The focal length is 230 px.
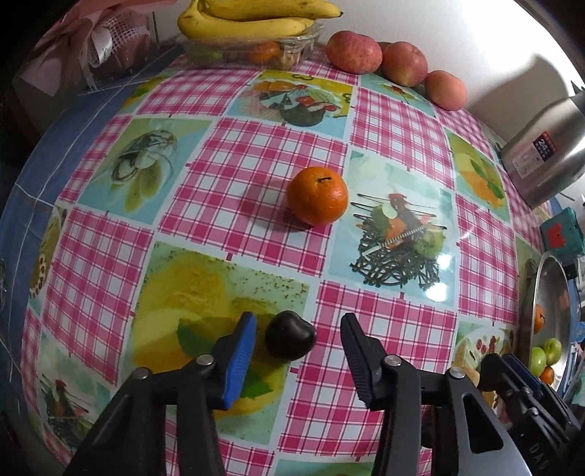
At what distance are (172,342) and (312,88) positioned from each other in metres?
0.277

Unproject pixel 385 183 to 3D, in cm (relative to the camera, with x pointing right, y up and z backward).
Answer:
(7.7, 6.4, -17.5)

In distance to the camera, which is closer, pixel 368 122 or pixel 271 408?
pixel 271 408

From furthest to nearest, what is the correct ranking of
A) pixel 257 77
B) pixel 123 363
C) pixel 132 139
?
pixel 257 77 > pixel 132 139 > pixel 123 363

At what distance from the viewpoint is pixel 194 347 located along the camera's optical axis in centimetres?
12.5

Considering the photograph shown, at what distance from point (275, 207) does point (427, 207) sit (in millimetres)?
135

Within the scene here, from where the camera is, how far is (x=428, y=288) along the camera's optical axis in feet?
0.504

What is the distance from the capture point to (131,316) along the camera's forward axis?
12.3cm

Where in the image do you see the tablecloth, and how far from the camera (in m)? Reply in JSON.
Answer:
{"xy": [256, 154], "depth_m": 0.169}

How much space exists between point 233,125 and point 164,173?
7.5cm

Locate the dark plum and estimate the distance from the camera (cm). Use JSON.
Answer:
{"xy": [289, 341], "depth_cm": 11.5}

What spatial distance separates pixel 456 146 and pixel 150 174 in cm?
34.7

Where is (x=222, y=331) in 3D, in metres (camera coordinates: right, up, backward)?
(-0.047, -0.046, -0.131)

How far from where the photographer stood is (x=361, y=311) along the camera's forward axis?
144 mm

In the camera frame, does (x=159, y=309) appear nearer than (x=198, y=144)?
Yes

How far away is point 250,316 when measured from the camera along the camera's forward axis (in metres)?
0.105

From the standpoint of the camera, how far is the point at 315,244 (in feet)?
0.503

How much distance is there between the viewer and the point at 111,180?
0.149 m

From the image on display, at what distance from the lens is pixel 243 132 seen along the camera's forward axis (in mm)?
174
